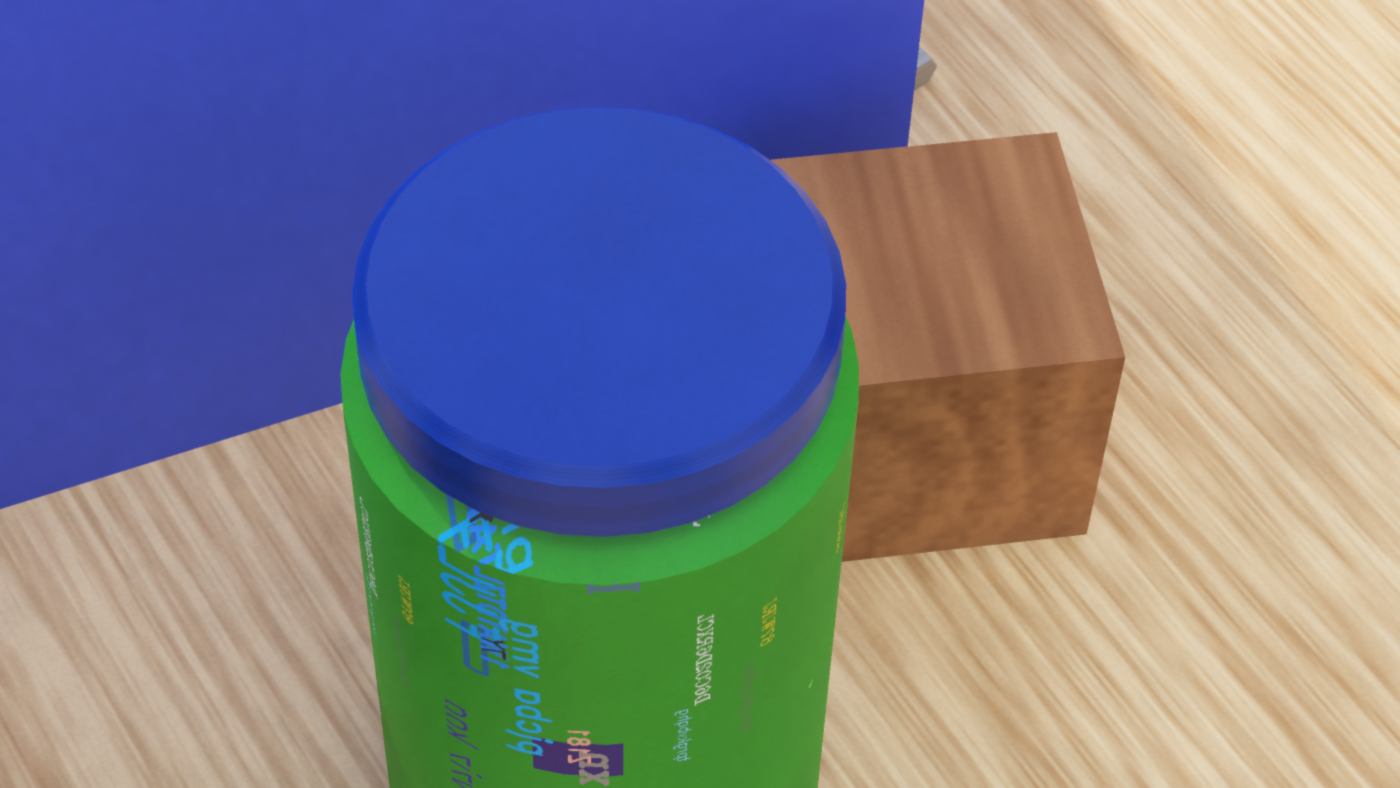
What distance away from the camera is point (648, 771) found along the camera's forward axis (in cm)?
42.9

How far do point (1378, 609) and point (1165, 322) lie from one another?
0.076 meters

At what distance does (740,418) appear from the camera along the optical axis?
382 millimetres

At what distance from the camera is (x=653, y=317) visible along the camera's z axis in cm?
39.2

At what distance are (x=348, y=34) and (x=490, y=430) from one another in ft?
0.447

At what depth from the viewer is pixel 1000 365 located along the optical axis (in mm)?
510

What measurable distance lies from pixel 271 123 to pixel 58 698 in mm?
112

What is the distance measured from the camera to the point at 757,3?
53.0 cm

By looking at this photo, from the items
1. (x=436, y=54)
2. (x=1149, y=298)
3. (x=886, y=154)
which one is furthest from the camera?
(x=1149, y=298)

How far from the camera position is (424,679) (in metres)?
0.428

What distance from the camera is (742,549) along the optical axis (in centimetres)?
39.3

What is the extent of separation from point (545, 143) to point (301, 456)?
0.167 metres

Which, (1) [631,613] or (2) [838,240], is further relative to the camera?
(2) [838,240]

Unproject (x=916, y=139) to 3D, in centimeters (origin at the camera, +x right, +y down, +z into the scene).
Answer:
(4.6, -5.4, 61.6)

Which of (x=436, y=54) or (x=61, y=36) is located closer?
(x=61, y=36)

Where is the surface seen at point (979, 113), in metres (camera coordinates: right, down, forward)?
(0.059, -0.059, 0.621)

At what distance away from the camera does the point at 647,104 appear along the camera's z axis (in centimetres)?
53.9
